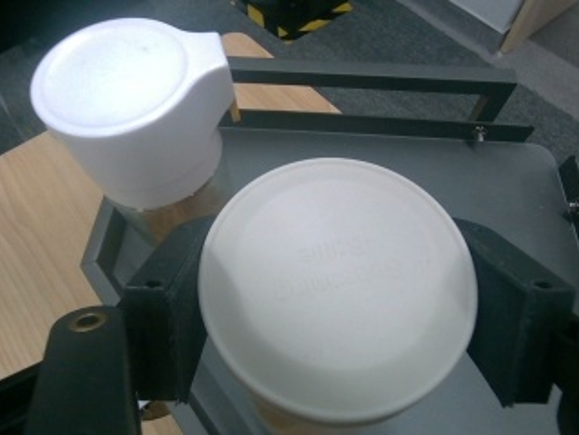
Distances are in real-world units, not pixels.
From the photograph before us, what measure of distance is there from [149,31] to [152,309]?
0.470 feet

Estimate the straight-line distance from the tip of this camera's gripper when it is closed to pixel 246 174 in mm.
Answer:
219

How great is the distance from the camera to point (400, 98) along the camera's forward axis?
149.4cm

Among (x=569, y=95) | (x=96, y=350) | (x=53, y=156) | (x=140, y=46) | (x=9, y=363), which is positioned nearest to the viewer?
(x=96, y=350)

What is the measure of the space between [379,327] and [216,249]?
0.128 feet

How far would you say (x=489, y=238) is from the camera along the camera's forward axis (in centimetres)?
9.3

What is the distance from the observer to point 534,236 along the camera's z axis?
0.30 metres

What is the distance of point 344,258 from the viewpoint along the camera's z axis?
0.09 meters

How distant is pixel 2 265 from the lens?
45.3cm

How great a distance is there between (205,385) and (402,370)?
197mm

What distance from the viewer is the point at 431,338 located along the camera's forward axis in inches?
3.13

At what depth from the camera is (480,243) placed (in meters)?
0.09

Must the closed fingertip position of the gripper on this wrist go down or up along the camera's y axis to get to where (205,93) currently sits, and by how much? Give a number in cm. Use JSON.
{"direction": "up", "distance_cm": 5.8}

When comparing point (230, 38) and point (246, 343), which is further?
point (230, 38)

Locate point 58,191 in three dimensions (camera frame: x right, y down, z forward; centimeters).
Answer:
(-29.4, -3.3, 50.2)

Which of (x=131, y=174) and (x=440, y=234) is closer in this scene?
(x=440, y=234)

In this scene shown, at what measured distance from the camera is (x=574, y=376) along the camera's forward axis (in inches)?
2.68

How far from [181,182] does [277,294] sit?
0.382ft

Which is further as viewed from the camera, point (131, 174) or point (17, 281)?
point (17, 281)

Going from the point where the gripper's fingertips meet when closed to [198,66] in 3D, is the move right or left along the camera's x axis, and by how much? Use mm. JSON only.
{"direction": "left", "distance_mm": 47}

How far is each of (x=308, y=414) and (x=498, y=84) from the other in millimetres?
309

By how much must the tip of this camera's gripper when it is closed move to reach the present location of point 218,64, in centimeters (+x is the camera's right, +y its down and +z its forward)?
(-3.9, -7.0, 5.0)

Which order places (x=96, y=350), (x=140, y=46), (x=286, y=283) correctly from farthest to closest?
(x=140, y=46)
(x=286, y=283)
(x=96, y=350)

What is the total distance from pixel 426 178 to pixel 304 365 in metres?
0.27

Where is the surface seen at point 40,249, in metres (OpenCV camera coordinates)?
(-0.292, 0.037, 0.461)

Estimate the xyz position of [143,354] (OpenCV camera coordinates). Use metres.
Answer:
(-0.027, 0.026, 0.074)

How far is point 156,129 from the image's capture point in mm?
155
